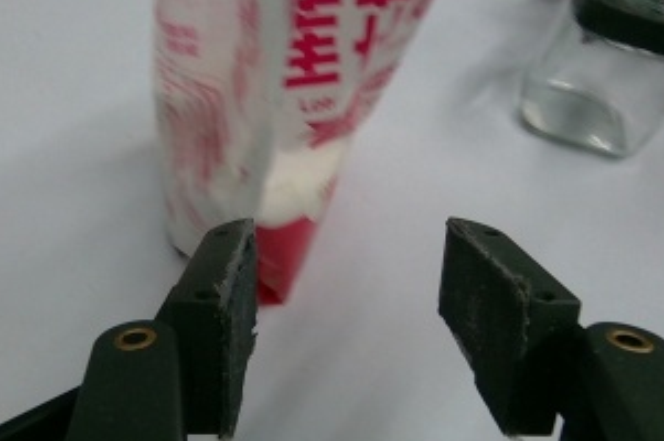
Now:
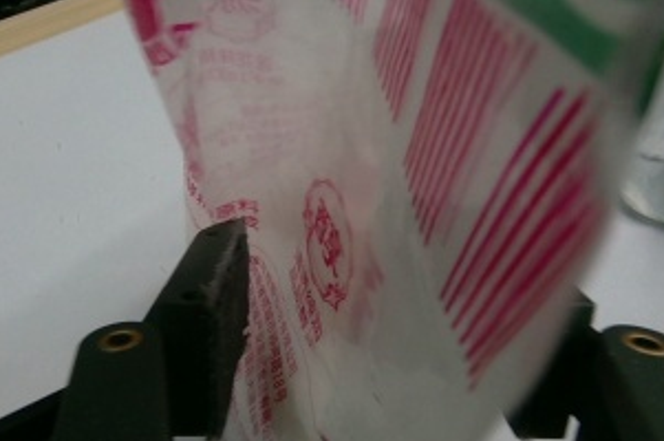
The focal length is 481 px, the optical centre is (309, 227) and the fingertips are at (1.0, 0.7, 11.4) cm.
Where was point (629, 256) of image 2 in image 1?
[522, 161]
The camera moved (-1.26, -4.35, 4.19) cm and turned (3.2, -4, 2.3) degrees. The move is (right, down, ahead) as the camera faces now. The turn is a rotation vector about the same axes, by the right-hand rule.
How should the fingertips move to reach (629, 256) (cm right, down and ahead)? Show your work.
Match in image 1: (522, 161)
Lens distortion: small
Corrected for the turn = (522, 161) rotated by (-3.2, 4, -2.3) degrees = (560, 177)
Shift in y = 177 − 256 = -79 px
Pixels from centre = 177 − 227 = -50 px
Depth = (focal length × move down − pixels from centre × move ahead) ÷ shift = (481 × (-4.35) − (-50) × 4.19) ÷ (-79) = (-2092.35 − (-209.5)) ÷ (-79) = -1882.85 ÷ (-79) = 23.8 cm
Right of the camera ≈ 16.1 cm
Down from the camera ≈ 1.5 cm
From the fingertips = (right, down, depth) − fingertips = (16.1, 1.5, 23.8) − (1.0, 0.7, 11.4) = (15.1, 0.8, 12.4) cm
Between the fingers? no
